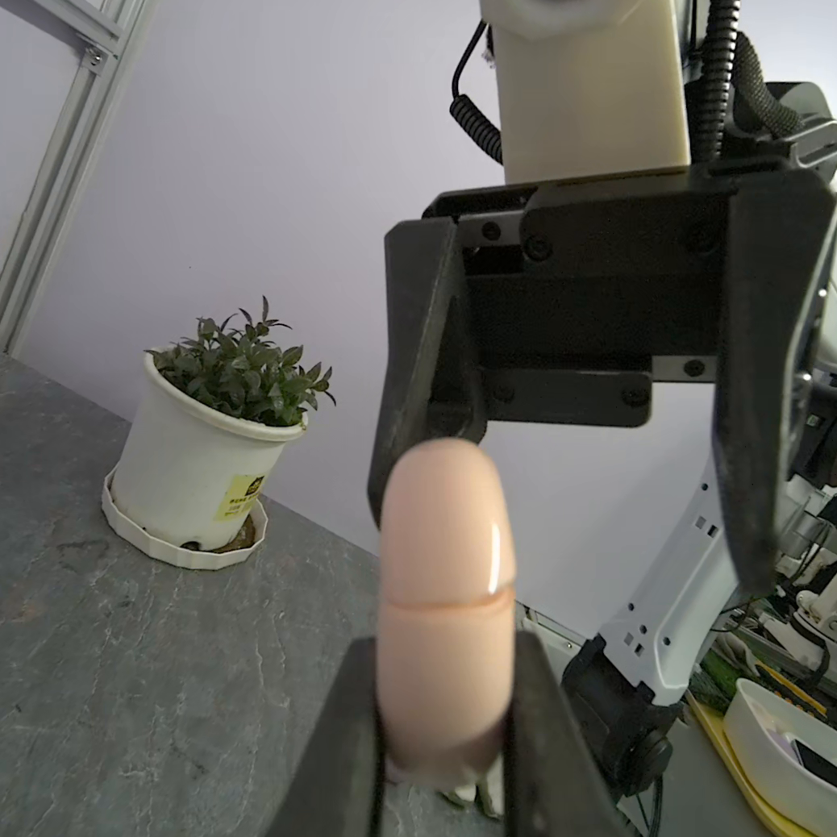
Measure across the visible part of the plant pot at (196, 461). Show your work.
Actual size ≈ 12.9 cm
Edges: (125, 444), (255, 500)
Size in the image = sqrt((255 - 125)^2 + (500 - 444)^2) = 142 px
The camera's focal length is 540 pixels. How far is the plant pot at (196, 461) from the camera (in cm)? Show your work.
Depth = focal length * actual size / size in the image = 540 * 12.9 / 142 = 49.1 cm
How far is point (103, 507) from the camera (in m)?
0.512
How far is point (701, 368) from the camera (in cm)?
15.9
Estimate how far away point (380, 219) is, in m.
0.714
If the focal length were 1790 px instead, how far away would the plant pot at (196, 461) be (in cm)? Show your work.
Depth = focal length * actual size / size in the image = 1790 * 12.9 / 142 = 162.6 cm
